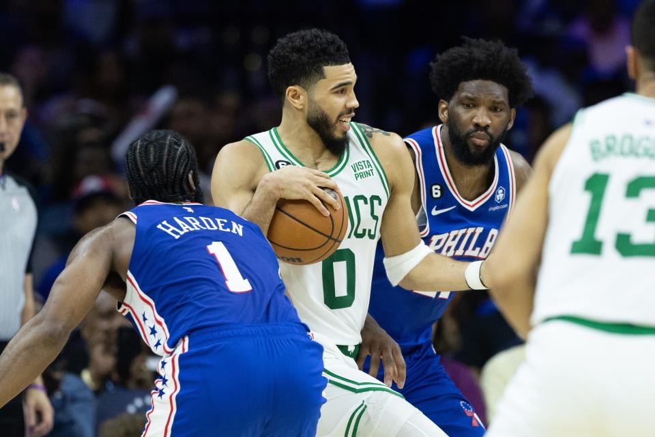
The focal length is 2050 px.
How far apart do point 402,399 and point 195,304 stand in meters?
1.55

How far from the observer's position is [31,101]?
74.5 feet

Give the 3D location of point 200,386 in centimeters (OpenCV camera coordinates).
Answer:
(-48, 63, 767)

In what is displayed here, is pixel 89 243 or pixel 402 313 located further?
pixel 402 313

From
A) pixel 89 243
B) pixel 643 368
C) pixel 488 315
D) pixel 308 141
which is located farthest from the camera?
pixel 488 315

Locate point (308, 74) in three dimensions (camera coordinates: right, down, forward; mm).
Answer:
(-93, -715, 10195)

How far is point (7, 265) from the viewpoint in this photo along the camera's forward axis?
11.9 metres

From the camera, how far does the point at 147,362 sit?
13891mm

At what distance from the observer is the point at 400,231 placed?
10250mm

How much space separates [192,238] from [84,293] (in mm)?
592

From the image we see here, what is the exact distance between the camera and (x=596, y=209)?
20.2 ft

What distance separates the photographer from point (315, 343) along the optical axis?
844cm

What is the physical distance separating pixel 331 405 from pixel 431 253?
1.40 metres

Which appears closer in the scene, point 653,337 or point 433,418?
point 653,337

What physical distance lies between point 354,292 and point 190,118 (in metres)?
11.2

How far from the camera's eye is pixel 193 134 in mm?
20781

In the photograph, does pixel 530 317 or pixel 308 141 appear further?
pixel 308 141

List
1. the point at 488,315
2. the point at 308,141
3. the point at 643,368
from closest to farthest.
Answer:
the point at 643,368, the point at 308,141, the point at 488,315

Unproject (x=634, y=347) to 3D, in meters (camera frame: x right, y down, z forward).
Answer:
(0.90, 0.38, 5.98)

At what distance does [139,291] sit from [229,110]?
556 inches

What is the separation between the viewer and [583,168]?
6.22m

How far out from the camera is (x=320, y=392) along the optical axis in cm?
830

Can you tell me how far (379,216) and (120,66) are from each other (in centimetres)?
1331
